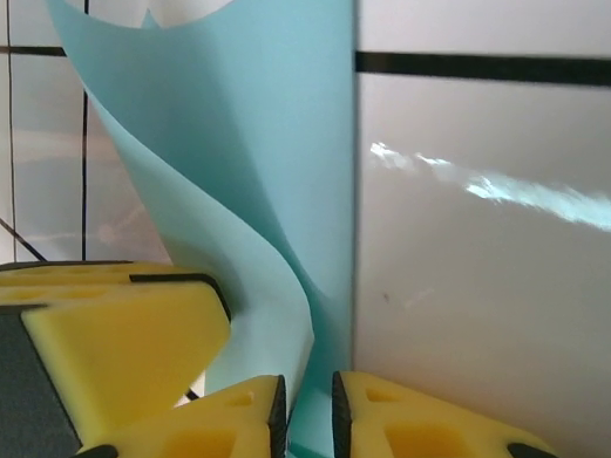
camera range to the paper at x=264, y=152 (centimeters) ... 10.8
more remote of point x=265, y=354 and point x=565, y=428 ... point x=265, y=354
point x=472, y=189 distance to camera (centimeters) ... 7.6
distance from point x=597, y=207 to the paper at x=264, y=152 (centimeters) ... 6.8
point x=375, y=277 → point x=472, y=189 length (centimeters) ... 2.6
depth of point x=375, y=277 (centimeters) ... 9.0
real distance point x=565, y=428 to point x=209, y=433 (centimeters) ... 5.4
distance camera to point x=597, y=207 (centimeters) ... 6.4
